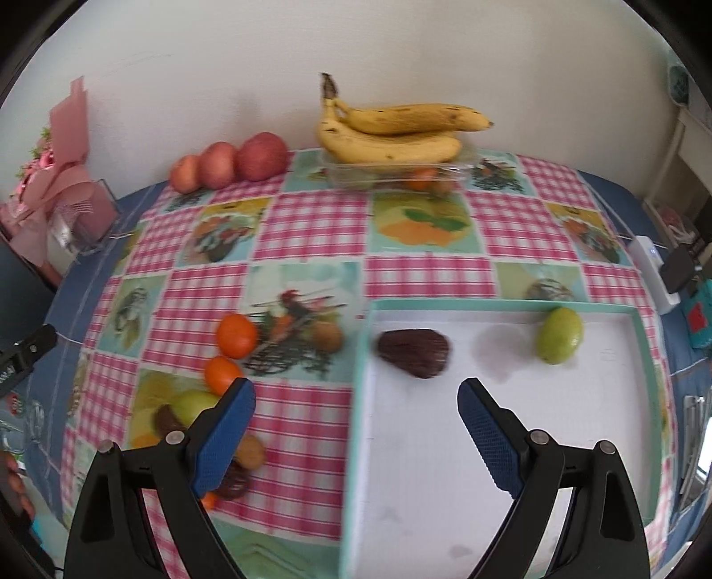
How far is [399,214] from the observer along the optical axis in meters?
0.292

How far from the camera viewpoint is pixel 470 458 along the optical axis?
166 millimetres

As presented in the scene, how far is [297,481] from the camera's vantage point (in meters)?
0.173

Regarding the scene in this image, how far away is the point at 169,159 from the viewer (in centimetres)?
41.2

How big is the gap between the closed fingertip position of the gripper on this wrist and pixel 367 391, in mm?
76

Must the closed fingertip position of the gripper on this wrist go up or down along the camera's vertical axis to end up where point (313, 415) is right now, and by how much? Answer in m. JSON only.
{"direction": "down", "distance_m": 0.048}

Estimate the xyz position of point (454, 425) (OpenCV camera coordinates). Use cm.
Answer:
(7.4, 8.9, 18.1)

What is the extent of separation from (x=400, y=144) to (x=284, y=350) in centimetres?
24.7

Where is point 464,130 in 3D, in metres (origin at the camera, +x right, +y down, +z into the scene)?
(0.135, -0.217, 0.268)

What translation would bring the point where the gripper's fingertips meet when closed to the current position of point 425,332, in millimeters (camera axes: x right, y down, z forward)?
(50, -18, 62)

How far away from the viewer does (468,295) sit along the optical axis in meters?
0.234

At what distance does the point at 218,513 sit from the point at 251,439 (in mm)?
84

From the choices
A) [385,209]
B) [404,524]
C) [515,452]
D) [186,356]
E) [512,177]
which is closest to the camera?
[515,452]

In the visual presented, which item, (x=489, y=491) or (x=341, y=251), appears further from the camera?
(x=341, y=251)

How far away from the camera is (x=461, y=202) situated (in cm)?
29.7

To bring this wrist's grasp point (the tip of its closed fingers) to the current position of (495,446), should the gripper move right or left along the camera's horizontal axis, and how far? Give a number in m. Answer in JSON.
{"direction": "right", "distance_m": 0.045}

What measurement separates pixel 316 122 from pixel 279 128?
0.065m

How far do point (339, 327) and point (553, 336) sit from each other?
181mm

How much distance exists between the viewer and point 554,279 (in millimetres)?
227

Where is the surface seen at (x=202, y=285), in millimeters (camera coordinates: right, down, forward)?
(-173, -23, 276)

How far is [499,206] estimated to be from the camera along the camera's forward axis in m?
0.292

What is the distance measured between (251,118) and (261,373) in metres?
0.411

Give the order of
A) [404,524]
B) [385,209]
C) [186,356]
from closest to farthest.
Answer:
[404,524], [186,356], [385,209]

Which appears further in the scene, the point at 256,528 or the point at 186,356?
the point at 186,356

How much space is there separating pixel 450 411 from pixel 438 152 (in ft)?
0.867

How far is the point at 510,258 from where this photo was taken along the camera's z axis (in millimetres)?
243

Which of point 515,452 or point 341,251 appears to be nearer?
point 515,452
